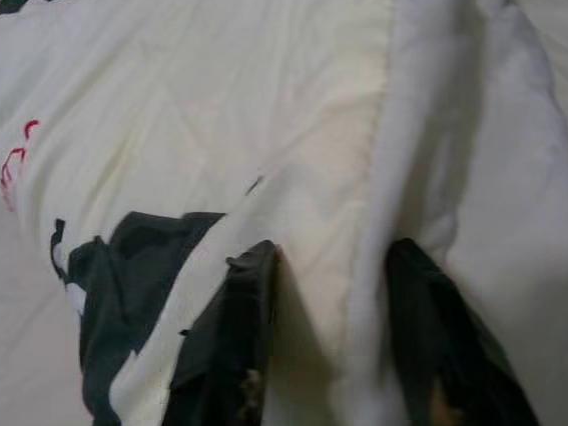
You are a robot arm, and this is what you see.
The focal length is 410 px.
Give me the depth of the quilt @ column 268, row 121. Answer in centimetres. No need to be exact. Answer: Its depth is about 15 centimetres.
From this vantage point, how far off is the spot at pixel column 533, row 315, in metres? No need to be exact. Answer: Roughly 0.10 metres.
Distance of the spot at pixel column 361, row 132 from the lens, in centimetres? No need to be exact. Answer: I'd say 10 centimetres.
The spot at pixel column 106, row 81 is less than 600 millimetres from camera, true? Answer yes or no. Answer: Yes.
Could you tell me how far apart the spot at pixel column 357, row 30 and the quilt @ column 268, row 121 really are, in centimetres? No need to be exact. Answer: That's roughly 4 centimetres.
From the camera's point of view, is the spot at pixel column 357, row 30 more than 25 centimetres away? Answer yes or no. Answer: No.
